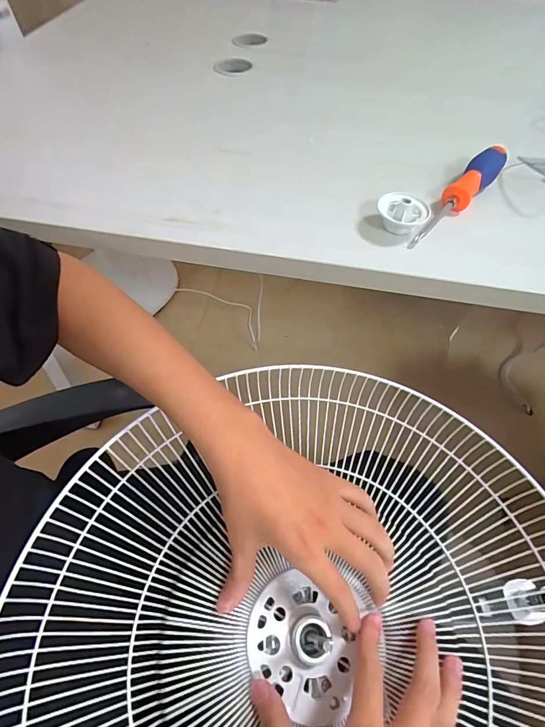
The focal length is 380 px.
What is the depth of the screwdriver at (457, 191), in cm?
40.4
